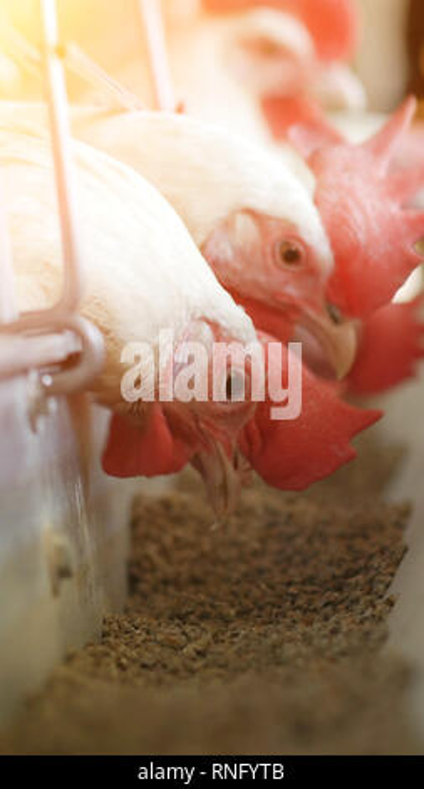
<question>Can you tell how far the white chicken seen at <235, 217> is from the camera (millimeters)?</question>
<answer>About 534 mm</answer>
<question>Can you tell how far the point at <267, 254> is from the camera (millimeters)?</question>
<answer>About 540 mm</answer>
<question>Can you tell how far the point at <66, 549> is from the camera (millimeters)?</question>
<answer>About 476 mm</answer>
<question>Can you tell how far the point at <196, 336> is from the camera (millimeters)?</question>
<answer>About 501 mm</answer>
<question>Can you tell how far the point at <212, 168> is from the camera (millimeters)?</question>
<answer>About 532 mm</answer>
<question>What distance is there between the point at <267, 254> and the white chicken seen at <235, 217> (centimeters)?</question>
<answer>About 2.4 cm</answer>
